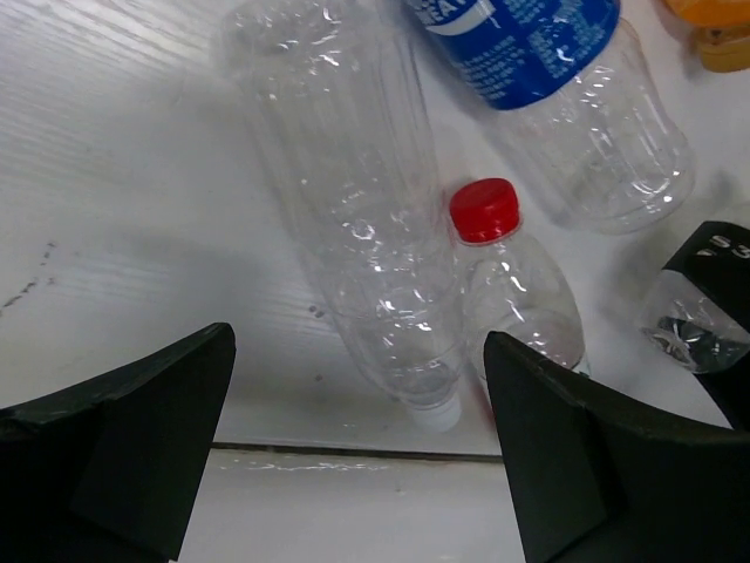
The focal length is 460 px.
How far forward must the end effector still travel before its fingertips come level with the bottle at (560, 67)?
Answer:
About 0.094 meters, forward only.
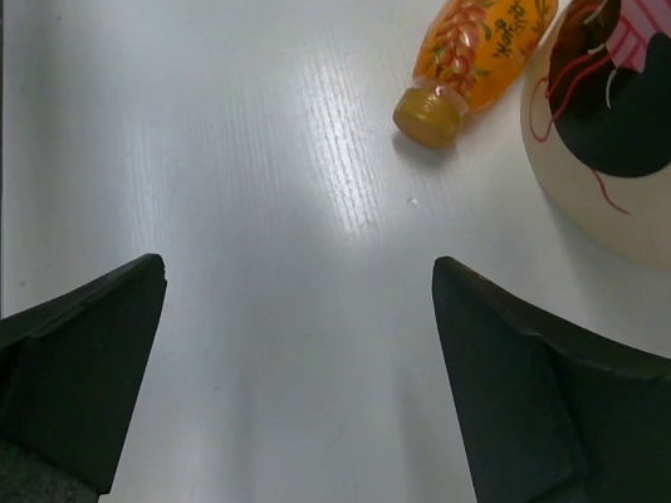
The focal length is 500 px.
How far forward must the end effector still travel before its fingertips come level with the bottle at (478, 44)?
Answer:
About 0.169 meters, forward only.
